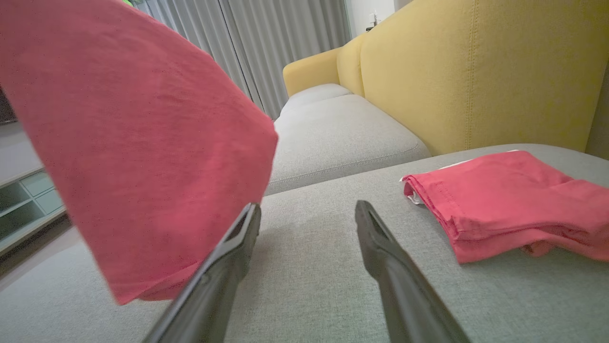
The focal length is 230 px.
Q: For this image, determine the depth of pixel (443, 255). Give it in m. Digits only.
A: 0.21
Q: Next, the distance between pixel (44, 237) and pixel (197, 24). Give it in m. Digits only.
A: 2.95
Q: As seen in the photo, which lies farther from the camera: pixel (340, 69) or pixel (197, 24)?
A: pixel (197, 24)
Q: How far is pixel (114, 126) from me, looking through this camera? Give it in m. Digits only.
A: 0.17
